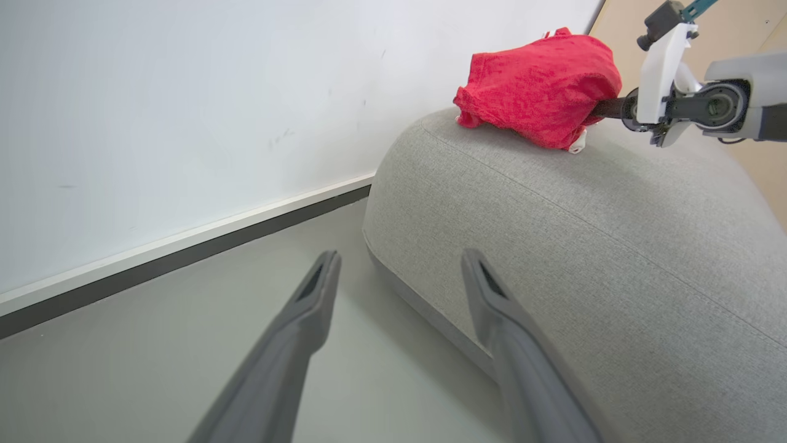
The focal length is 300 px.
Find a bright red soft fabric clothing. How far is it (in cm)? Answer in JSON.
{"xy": [537, 93], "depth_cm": 33.3}
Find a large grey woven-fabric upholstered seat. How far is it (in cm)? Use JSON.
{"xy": [585, 245], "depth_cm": 30.4}
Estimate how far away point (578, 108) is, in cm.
33.4
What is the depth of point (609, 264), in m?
0.294
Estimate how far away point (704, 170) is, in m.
0.388
